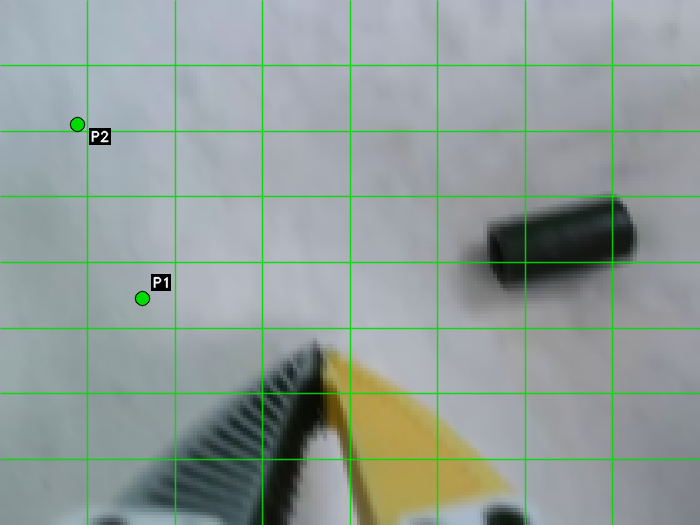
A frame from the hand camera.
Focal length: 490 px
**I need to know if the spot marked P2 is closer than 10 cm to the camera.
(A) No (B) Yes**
A

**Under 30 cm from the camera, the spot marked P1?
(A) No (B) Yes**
B

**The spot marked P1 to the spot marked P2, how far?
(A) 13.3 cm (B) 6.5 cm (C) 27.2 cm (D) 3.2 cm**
B

